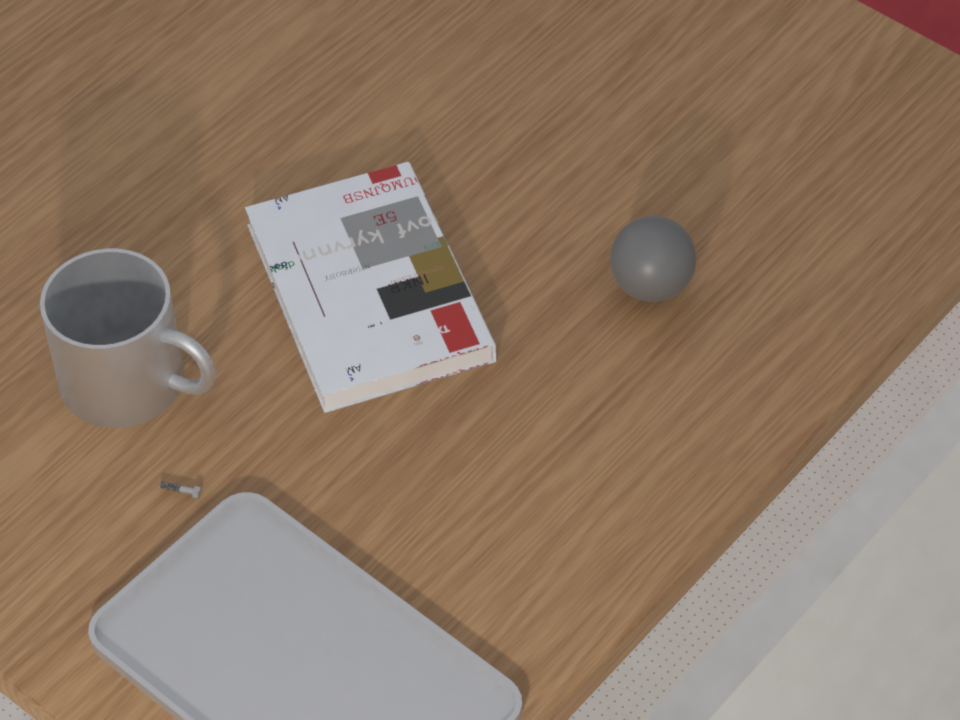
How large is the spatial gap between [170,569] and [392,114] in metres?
0.440

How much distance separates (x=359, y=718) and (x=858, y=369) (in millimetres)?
443

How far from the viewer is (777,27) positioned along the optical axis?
208.8 centimetres

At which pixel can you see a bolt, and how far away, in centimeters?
(182,489), 181.7 centimeters

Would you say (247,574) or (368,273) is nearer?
(247,574)

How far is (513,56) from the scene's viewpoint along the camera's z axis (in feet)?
6.807

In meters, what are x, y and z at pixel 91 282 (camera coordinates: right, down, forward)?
(-0.271, -0.054, 1.862)

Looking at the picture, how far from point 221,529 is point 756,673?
28.64 inches

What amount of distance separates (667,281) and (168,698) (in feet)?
1.507

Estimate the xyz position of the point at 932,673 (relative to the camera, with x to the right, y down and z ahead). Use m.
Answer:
(0.235, 0.163, 1.388)

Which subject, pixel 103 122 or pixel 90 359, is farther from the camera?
pixel 103 122

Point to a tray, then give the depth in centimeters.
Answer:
(285, 632), 174.7 centimeters

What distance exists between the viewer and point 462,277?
1.910 meters

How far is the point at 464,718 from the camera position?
1704 millimetres

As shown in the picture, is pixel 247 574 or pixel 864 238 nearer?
pixel 247 574

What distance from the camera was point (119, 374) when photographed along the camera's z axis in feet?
5.947

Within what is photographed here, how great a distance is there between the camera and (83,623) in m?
1.759

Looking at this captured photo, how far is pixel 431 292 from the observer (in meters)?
1.902

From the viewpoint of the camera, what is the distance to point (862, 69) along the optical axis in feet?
6.753
